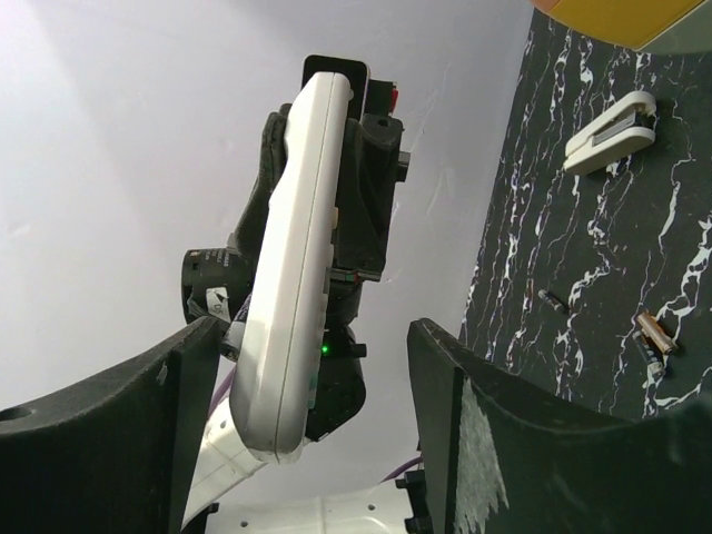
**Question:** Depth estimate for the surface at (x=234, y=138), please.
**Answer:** 70.9 centimeters.

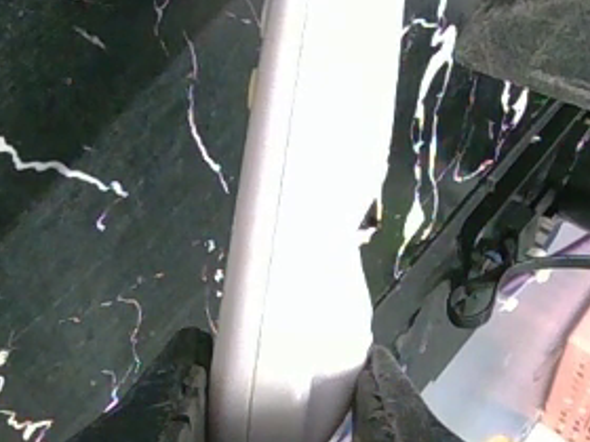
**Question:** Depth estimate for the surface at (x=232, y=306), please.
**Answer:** 12.3 centimeters.

